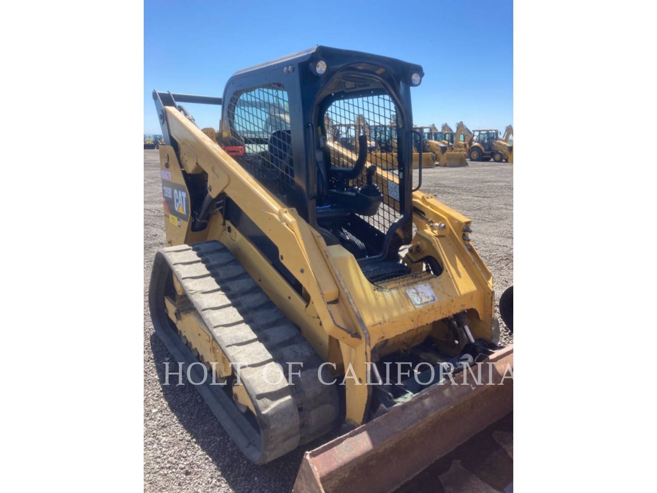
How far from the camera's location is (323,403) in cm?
222

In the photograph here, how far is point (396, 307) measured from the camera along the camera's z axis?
2.32m

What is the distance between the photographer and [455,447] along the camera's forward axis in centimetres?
213

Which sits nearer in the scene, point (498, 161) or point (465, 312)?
point (465, 312)

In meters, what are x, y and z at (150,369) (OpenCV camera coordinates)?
(-1.29, 0.90, 3.15)

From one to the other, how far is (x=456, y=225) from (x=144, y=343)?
8.48 feet

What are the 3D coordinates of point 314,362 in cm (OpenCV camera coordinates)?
(-8, 61, 228)

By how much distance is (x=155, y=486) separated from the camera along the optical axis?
2174mm

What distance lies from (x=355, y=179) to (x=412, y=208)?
0.46m

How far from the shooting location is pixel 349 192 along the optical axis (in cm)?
308

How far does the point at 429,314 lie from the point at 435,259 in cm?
56

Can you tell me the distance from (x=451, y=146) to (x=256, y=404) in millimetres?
25363

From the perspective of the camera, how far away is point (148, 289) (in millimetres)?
3432

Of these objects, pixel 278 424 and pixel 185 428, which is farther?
pixel 185 428

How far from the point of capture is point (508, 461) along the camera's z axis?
2.09 metres

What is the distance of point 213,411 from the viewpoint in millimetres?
2531

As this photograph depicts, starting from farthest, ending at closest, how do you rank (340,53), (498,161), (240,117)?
(498,161) > (240,117) > (340,53)

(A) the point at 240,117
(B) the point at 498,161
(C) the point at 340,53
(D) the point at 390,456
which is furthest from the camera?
(B) the point at 498,161

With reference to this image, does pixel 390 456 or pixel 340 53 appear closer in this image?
pixel 390 456

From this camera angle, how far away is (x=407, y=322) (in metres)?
2.33

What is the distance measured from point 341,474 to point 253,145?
85.1 inches

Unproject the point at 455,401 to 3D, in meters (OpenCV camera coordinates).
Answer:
(0.61, 0.74, 2.07)

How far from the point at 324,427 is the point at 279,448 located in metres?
0.26
